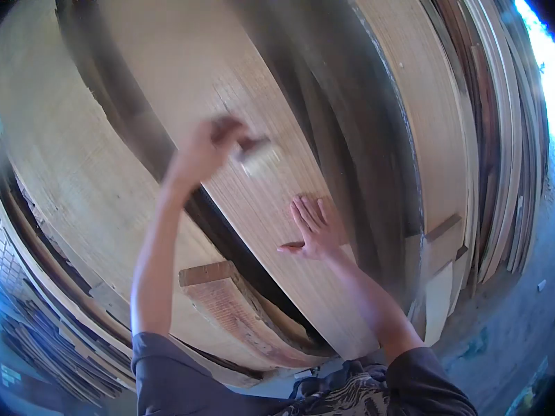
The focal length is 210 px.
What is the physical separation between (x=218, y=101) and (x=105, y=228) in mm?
467

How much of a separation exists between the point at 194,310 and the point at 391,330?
0.573 metres

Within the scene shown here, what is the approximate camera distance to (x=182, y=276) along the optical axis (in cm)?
56.0

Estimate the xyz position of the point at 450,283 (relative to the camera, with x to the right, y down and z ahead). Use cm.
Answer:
(74.9, 32.1, 65.4)

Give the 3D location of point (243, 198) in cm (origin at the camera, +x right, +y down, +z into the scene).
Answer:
(-7.3, -2.1, 46.2)

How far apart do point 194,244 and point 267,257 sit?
199mm

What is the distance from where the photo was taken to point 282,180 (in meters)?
0.457

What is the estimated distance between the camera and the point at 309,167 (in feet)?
1.492

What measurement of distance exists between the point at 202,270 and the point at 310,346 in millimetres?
821

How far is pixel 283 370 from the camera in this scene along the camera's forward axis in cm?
119.4

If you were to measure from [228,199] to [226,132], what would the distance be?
0.198 metres

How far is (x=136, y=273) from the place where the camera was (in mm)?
251

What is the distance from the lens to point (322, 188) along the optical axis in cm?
48.1

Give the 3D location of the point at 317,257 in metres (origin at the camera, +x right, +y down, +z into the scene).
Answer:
(0.098, 0.121, 0.509)

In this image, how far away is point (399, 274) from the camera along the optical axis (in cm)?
83.5

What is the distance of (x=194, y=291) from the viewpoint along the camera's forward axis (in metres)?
0.544

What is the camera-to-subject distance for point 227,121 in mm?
275

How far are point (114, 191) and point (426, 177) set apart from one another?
81.5 centimetres
